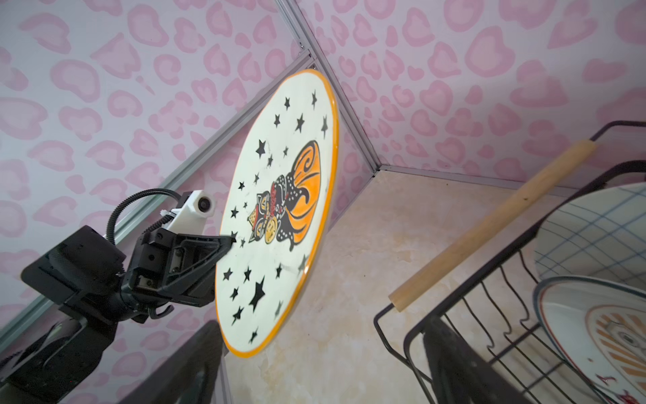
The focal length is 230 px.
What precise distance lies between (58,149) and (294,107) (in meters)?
0.57

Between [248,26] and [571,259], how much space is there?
0.71 metres

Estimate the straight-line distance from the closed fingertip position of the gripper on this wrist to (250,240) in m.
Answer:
0.15

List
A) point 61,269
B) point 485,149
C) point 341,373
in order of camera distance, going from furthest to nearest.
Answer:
point 485,149 > point 341,373 > point 61,269

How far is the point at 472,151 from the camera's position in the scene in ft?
1.66

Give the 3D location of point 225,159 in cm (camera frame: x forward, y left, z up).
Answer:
(60.3, 25.5, 11.0)

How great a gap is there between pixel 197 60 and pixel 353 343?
672 mm

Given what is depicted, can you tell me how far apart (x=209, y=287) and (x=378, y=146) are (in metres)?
0.64

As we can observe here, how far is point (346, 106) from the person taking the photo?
70.5 cm

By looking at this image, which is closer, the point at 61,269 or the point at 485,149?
the point at 61,269

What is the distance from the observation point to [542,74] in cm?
33.2

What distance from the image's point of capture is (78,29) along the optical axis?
434 mm

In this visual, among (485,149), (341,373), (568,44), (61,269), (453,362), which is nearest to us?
(453,362)

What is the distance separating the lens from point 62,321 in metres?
0.27

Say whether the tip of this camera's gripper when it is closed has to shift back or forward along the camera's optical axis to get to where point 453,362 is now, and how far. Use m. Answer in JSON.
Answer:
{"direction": "back", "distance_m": 0.025}

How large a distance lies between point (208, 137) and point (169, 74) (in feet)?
0.47

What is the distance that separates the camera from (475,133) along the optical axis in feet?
1.54

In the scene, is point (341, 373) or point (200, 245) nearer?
point (200, 245)

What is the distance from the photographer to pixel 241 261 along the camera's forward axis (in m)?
0.23

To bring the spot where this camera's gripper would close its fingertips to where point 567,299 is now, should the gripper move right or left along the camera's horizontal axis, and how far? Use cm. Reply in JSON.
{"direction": "right", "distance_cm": 23.9}

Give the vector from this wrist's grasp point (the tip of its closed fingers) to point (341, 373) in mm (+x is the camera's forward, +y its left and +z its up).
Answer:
(319, -38, -240)

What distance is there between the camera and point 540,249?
0.25 metres

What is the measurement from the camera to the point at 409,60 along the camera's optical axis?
46.8cm

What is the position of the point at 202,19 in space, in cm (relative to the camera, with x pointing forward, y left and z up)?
(51.7, 27.2, 39.3)

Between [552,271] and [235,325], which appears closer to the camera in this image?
[235,325]

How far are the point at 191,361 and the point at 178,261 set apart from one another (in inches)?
8.86

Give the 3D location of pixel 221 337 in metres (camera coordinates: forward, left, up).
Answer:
(0.098, 0.043, -0.055)
